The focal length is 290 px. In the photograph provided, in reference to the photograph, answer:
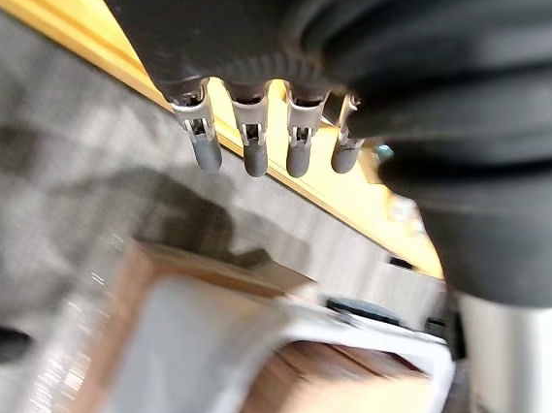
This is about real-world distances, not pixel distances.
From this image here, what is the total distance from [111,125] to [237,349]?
49.2 centimetres

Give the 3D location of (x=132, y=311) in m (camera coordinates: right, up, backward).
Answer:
(-0.216, -0.159, -0.432)

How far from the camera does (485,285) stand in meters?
0.054

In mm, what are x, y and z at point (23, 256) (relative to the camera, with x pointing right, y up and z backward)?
(-419, -83, -477)

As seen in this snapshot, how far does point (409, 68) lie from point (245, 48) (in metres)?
0.038

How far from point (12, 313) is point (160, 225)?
0.910ft

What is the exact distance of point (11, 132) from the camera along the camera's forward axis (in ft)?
1.496

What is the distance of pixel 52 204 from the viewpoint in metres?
0.495

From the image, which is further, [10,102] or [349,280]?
[349,280]

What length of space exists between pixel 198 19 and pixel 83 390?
0.590 metres

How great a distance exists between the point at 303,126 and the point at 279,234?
669mm

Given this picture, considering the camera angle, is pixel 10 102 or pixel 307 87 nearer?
pixel 307 87

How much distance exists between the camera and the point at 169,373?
0.269 metres

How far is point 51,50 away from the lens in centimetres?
47.3

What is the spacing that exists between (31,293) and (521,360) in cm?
64.3

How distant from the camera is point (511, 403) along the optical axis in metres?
0.060

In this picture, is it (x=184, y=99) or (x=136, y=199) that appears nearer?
(x=184, y=99)

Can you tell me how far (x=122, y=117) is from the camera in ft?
1.778

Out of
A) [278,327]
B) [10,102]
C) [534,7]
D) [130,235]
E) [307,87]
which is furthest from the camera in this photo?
[130,235]

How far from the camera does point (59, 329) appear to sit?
512 mm

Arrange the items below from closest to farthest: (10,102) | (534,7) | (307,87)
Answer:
1. (534,7)
2. (307,87)
3. (10,102)

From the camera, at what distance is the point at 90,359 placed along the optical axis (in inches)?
18.90

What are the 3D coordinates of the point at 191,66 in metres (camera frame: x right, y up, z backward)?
(-0.022, 0.037, -0.079)
